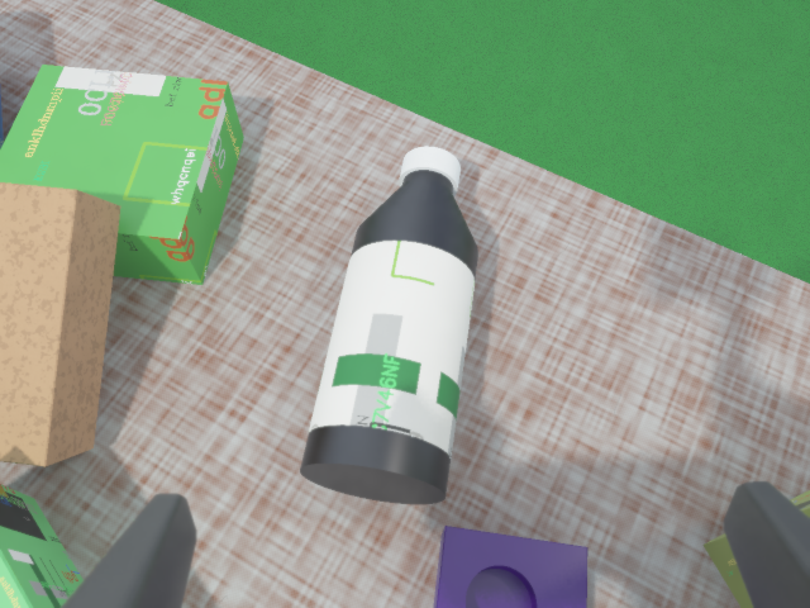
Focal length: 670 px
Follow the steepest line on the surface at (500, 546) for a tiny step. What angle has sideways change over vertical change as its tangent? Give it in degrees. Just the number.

90

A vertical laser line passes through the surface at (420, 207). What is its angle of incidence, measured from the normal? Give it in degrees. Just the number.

26

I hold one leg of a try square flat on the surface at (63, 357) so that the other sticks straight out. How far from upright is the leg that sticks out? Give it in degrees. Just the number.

89

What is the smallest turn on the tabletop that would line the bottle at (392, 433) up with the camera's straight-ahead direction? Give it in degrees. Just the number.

7

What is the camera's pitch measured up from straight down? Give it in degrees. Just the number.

27

